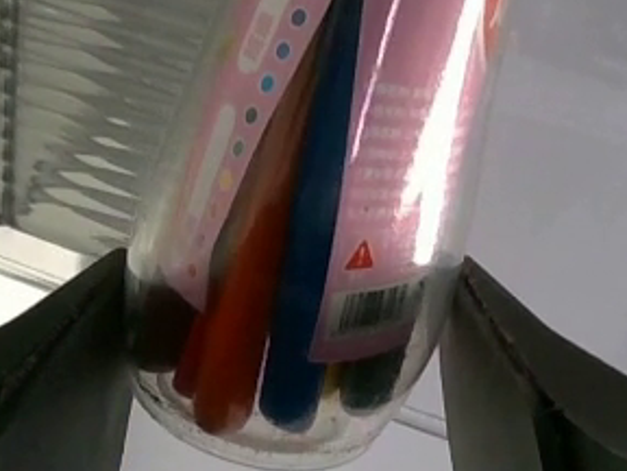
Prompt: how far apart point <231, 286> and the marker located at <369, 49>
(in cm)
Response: roughly 3.6 centimeters

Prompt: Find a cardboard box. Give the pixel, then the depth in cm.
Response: The camera can't see the cardboard box from here.

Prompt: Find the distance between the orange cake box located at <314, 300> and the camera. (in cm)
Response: I can't answer that: there isn't an orange cake box in the photo.

